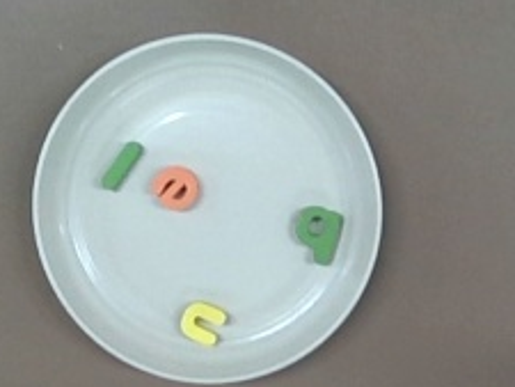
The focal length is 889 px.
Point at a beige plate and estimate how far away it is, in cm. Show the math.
Position in the image: (232, 119)
Edges: (31, 209), (383, 209)
Size in the image = 383 - 31 = 352 px
True size ≈ 20.1 cm
Depth = focal length × true size / size in the image = 889 × 20.1 / 352 = 50.8 cm
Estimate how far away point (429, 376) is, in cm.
55.0
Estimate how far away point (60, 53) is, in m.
0.507
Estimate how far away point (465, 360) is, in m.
0.548
